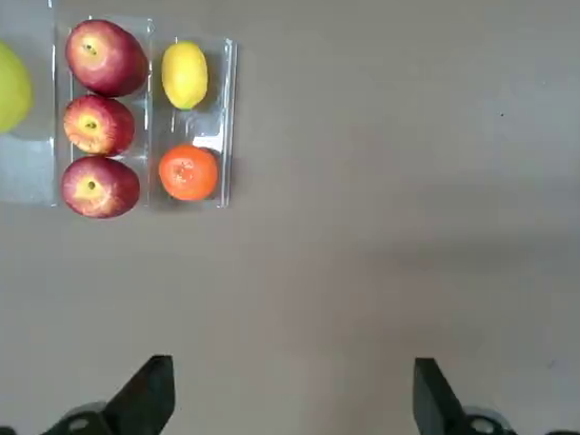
How long does the lemon measure from end to end, in cm? Tell me briefly.
About 8.5 cm.

Ignore everything else; how wide is the lemon, in cm? Tell me briefly.
About 5.9 cm.

Looking at this photo, what's the depth of the fruit rack, in cm? Tell me briefly.
Approximately 58.2 cm.

Looking at this photo, what's the depth of the lemon, in cm? Tell me briefly.
It's about 50.7 cm away.

